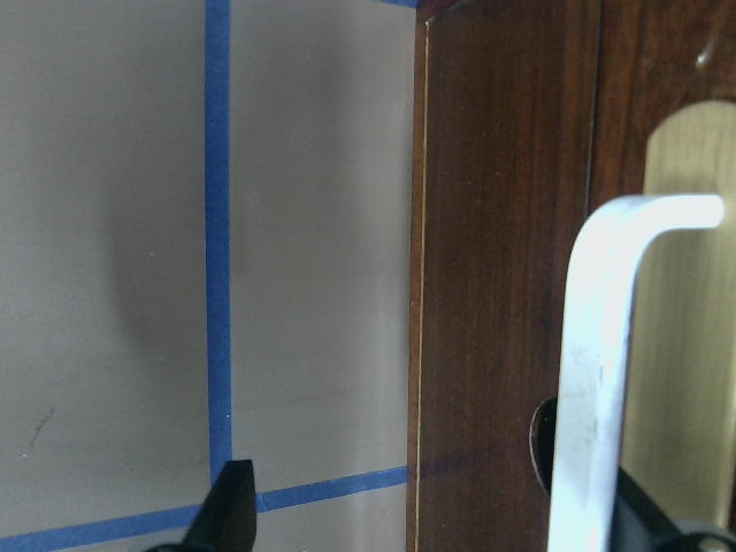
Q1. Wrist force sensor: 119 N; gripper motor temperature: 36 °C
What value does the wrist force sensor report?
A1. 119 N

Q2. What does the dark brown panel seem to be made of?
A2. Wood, or a wood-like finish

Q3. Nearer to camera: the spot at pixel (x=91, y=361), or the spot at pixel (x=677, y=185)?
A3. The spot at pixel (x=677, y=185)

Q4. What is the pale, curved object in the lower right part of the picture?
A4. A bar-shaped handle

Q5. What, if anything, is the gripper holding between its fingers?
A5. The gripper appears open and is not visibly grasping anything.

Q6. Find which of the spot at pixel (x=439, y=166) and the spot at (x=679, y=69) lies farther from the camera.
A6. The spot at pixel (x=439, y=166)

Q7. Can you tell how far the silver bar handle at (x=592, y=368) is from the camera?
A7. 11.5 cm

